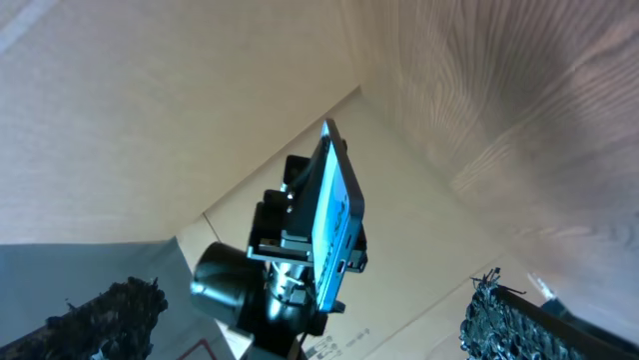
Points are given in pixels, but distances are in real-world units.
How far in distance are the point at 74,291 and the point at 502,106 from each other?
286.2 cm

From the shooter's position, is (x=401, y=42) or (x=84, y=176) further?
(x=84, y=176)

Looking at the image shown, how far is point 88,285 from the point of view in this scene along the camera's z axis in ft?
7.709

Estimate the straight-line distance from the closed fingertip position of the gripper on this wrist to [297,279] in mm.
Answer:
201

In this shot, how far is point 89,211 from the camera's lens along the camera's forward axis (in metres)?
0.668

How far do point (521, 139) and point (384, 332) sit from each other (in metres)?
0.727

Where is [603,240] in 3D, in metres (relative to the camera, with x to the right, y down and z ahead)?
(0.381, 0.082, 0.427)

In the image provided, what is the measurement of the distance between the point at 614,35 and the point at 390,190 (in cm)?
78.8

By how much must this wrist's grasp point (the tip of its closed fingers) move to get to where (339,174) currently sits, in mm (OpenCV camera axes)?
(14, -37, 97)

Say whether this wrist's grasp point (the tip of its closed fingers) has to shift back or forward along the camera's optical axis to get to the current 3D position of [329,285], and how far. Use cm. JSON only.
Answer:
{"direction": "forward", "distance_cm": 9.2}

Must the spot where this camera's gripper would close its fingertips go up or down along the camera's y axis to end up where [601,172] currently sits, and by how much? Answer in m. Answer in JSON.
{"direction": "up", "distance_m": 0.041}

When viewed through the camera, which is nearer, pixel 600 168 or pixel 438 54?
pixel 600 168

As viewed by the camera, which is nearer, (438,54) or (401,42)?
(438,54)

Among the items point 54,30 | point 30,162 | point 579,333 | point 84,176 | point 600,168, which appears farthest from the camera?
point 84,176

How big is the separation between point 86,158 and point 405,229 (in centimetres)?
80.9

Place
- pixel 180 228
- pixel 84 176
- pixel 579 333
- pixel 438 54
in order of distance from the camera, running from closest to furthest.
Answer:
pixel 579 333, pixel 438 54, pixel 84 176, pixel 180 228

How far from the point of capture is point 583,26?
0.234 m

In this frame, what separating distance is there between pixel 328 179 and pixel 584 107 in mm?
248

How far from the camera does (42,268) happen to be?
6.985ft

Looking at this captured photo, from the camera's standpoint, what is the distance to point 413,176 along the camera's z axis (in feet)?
3.251

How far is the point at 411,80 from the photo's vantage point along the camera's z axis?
1.914 ft

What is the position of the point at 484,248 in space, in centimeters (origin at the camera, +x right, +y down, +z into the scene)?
(48.5, 20.1, 93.0)

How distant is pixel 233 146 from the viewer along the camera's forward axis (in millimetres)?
814

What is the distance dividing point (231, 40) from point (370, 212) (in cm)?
65.0

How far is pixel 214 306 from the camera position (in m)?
0.325

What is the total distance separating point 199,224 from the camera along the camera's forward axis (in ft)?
3.720

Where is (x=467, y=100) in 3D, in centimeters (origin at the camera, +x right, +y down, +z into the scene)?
(21.6, -11.1, 46.1)
